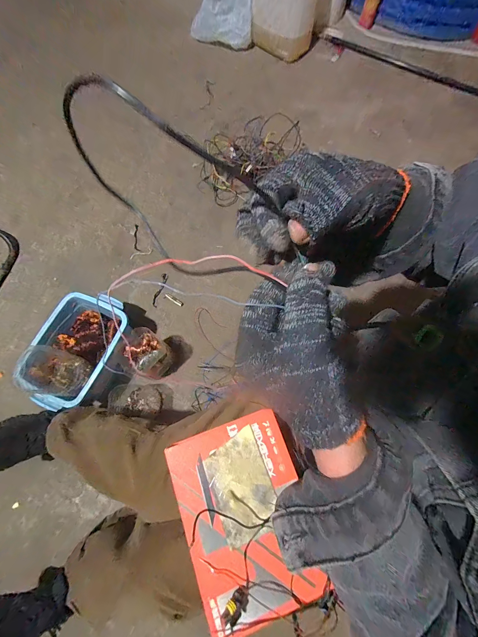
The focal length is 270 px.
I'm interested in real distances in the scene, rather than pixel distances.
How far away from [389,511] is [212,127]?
1.258 metres

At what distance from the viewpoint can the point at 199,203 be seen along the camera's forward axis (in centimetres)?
99.8

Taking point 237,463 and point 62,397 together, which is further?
point 62,397

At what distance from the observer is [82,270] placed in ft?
3.041

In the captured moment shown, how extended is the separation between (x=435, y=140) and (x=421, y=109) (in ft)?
0.492

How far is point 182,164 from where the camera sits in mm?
983

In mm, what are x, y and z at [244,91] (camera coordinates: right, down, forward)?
(21, -926, 1108)

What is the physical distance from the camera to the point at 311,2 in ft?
3.403

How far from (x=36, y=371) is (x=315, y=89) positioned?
1.390 m

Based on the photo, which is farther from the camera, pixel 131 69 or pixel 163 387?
pixel 131 69

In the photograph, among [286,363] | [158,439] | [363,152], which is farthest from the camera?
[363,152]

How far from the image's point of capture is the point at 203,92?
114.8 cm

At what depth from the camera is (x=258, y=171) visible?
91.0 centimetres

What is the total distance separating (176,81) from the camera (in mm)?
1127

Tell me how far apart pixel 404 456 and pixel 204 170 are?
1020mm

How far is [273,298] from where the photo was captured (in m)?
0.195

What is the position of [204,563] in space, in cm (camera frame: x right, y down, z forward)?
(-3.9, 28.1, 31.1)

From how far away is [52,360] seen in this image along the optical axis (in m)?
0.641

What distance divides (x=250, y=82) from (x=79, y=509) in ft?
5.153

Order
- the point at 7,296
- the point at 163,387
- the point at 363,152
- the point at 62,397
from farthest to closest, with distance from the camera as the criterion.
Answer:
the point at 363,152 > the point at 7,296 > the point at 163,387 > the point at 62,397

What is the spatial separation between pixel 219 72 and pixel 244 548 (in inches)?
58.44

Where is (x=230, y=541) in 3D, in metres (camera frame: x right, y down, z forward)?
(-0.009, 0.264, 0.321)
